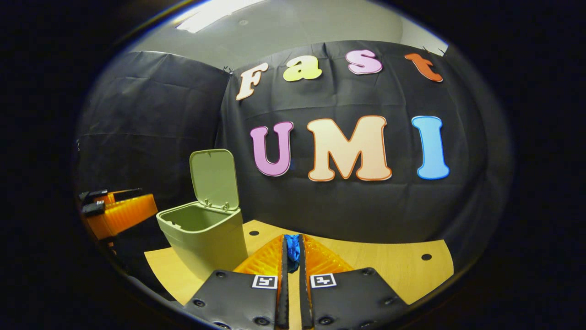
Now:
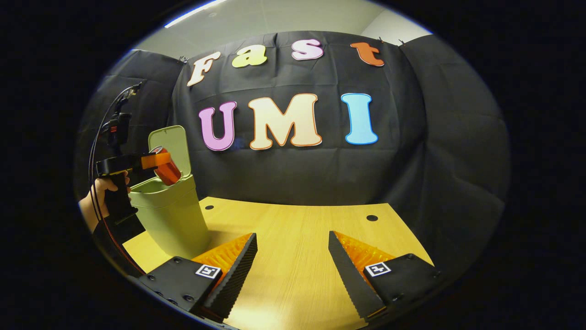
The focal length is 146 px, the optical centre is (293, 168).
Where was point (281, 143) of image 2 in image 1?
[345, 175]
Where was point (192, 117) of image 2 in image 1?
[243, 135]
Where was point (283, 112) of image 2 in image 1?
[348, 138]
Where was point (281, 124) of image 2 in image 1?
[346, 152]
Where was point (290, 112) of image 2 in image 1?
[356, 138]
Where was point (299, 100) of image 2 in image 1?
[365, 123]
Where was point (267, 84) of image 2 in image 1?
[327, 102]
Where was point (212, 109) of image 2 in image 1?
[265, 128]
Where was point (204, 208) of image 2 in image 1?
[247, 233]
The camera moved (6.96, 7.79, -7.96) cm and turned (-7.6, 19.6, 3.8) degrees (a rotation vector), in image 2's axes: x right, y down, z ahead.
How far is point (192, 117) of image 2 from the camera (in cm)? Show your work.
In image 1: (243, 135)
Lens distortion: too large to triangulate
Depth ≈ 71.1 cm
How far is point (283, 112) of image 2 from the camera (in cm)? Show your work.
In image 1: (348, 138)
Lens distortion: too large to triangulate
Depth ≈ 65.6 cm
